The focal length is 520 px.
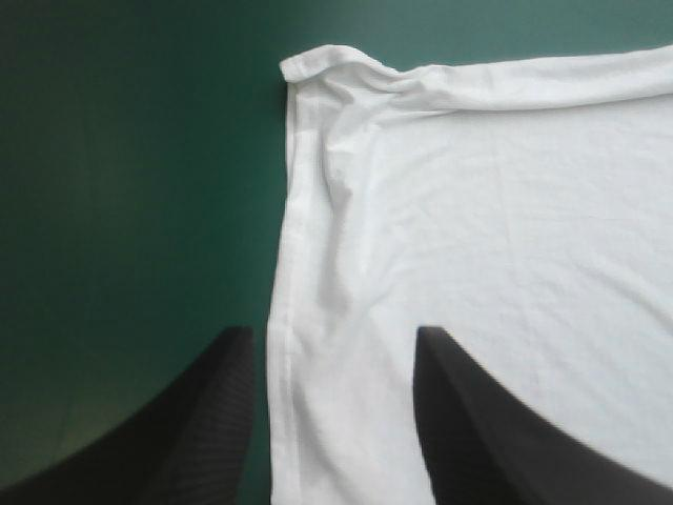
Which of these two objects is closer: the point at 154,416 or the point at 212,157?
the point at 154,416

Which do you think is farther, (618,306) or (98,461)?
(618,306)

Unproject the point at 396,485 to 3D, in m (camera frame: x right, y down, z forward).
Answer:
(0.045, 0.178, 0.361)

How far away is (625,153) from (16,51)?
1.790 feet

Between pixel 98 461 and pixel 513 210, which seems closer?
pixel 98 461

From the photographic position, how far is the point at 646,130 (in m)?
0.45

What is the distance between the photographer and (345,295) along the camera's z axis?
0.41 metres

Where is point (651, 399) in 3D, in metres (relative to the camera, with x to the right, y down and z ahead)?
(0.232, 0.125, 0.382)

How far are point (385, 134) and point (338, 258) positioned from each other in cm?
12.0

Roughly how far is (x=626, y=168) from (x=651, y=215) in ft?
0.14

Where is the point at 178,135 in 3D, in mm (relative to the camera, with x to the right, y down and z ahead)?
(-133, -79, 453)

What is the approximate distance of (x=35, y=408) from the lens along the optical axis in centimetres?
37.8

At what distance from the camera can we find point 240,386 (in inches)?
4.07

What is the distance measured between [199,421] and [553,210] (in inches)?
15.99

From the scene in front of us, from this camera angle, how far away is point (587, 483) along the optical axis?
0.06m

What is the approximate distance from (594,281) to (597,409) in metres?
0.10

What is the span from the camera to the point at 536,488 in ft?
0.20

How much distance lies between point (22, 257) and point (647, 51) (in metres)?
0.56

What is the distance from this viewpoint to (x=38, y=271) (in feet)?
1.35

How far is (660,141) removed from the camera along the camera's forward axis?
44.8 centimetres

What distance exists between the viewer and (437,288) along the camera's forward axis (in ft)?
1.34
